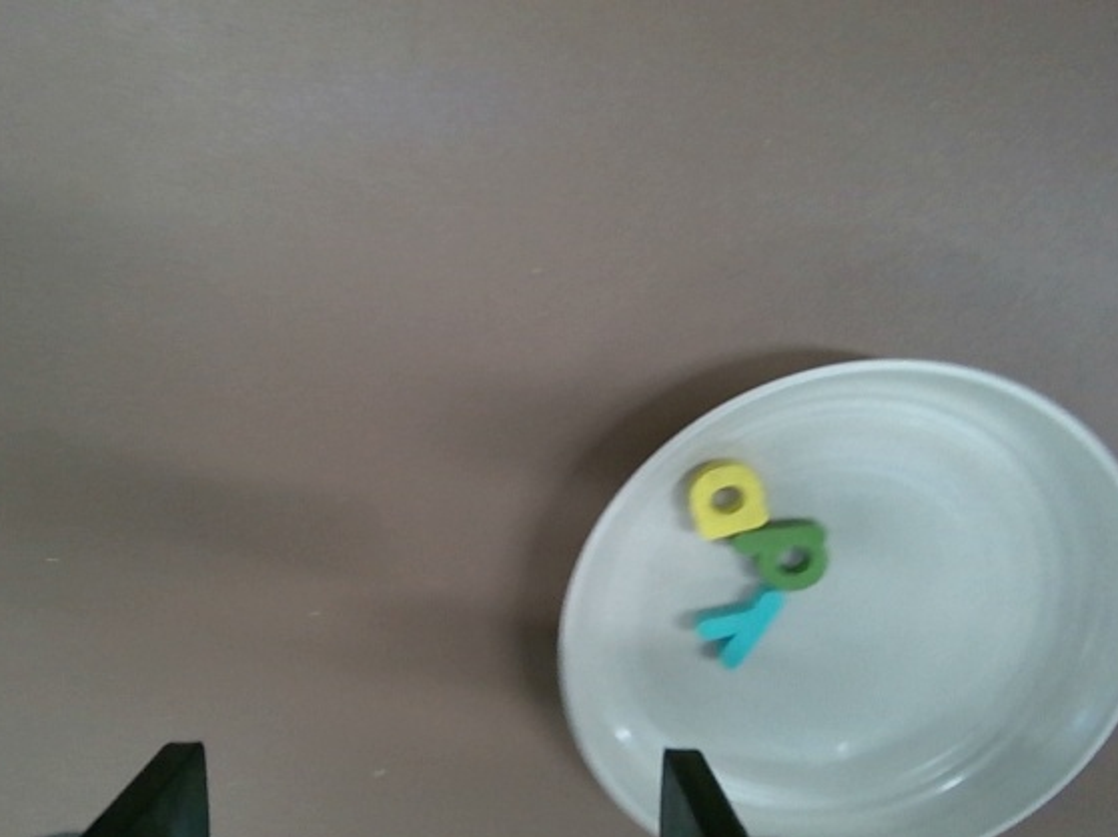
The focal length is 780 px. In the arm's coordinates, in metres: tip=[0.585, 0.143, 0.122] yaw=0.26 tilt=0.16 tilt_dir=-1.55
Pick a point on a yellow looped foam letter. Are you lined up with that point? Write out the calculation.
Yellow looped foam letter: pixel (724, 499)
Spot straight below the gripper: (472, 552)
Error right in the picture ≈ 0.088 m
Error up in the picture ≈ 0.023 m
Picture right, in the arm's axes = (cos(yaw), sin(yaw)) = (cos(0.26), sin(0.26)) = (0.966, 0.257)
Picture up, in the arm's axes = (-sin(yaw), cos(yaw)) = (-0.257, 0.966)
Move = error right * picture right + error up * picture up = 0.088 * (0.966, 0.257) + 0.023 * (-0.257, 0.966) = (0.079, 0.045) m
Target = tip + move = (0.585, 0.143) + (0.079, 0.045) = (0.664, 0.188) m
Distance to move = sqrt(0.079^2 + 0.045^2) = 0.091 m
Lined up (within 0.02 m)? 0.091 >= 0.02, so no
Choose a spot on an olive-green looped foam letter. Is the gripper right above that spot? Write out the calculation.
Olive-green looped foam letter: pixel (786, 551)
Spot straight below the gripper: (472, 552)
Error right in the picture ≈ 0.111 m
Error up in the picture ≈ 0.002 m
Picture right, in the arm's axes = (cos(yaw), sin(yaw)) = (cos(0.26), sin(0.26)) = (0.966, 0.257)
Picture up, in the arm's axes = (-sin(yaw), cos(yaw)) = (-0.257, 0.966)
Move = error right * picture right + error up * picture up = 0.111 * (0.966, 0.257) + 0.002 * (-0.257, 0.966) = (0.107, 0.030) m
Target = tip + move = (0.585, 0.143) + (0.107, 0.030) = (0.692, 0.173) m
Distance to move = sqrt(0.107^2 + 0.030^2) = 0.111 m
Lined up (within 0.02 m)? 0.111 >= 0.02, so no
